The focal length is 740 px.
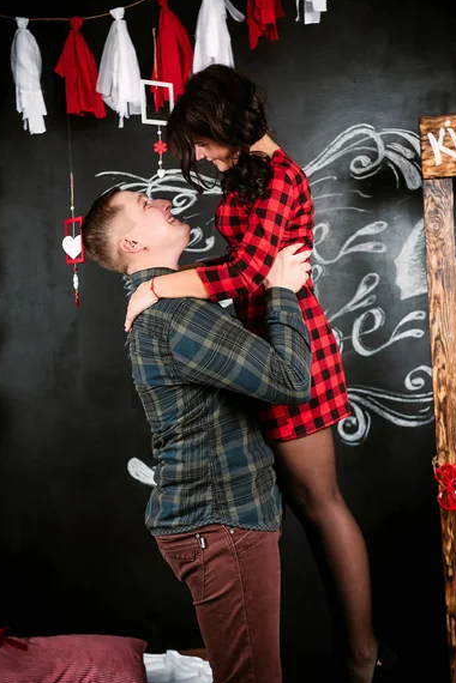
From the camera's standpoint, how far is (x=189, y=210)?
3042mm

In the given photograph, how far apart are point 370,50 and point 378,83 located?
13cm

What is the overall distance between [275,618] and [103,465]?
1.51 m

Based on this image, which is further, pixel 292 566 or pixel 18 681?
pixel 292 566

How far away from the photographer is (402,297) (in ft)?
9.37

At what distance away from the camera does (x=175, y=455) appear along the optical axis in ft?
5.99

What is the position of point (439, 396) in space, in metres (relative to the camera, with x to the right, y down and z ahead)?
(0.63, 0.16, 2.20)

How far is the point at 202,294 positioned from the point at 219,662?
90 cm

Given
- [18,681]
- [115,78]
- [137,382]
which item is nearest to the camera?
[137,382]

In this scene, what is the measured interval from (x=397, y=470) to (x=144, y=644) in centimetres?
115

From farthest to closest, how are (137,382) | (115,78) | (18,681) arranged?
(115,78) > (18,681) > (137,382)

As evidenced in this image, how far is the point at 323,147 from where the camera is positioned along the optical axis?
9.45 feet

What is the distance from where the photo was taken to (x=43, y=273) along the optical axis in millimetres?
3199

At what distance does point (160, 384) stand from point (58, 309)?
150 centimetres

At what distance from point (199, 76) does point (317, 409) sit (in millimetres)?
953

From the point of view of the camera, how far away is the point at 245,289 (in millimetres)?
1878

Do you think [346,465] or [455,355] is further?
[346,465]

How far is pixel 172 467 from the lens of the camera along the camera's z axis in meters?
1.83

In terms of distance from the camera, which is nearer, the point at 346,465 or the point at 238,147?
the point at 238,147

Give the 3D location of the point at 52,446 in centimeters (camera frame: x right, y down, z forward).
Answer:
(-76, 46, 322)

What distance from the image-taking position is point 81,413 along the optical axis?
3189 millimetres

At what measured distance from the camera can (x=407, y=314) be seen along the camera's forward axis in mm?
2858

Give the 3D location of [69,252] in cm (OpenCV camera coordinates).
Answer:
(-63, -36, 294)
